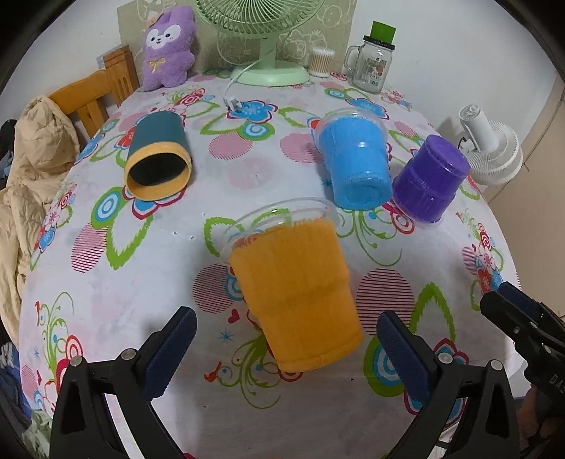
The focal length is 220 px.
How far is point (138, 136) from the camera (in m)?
0.161
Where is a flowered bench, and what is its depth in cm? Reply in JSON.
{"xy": [148, 282], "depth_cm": 15.1}
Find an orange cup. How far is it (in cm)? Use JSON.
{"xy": [296, 289], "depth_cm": 10.0}
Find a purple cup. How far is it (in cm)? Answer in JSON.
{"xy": [430, 180], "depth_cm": 16.0}
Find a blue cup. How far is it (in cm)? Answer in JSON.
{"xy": [357, 165], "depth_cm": 16.1}
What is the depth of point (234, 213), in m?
0.188
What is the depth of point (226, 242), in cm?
17.4
